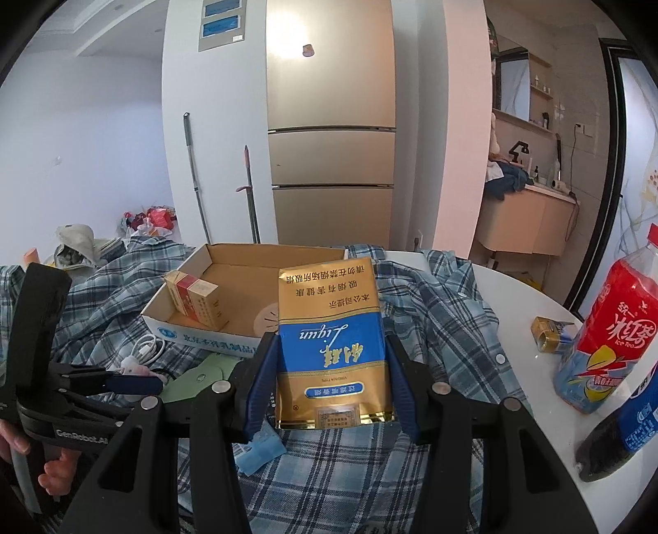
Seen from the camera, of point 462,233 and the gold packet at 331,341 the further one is point 462,233.
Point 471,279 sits 34.9 cm from the camera.
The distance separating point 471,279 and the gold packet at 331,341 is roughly 32.6 cm.
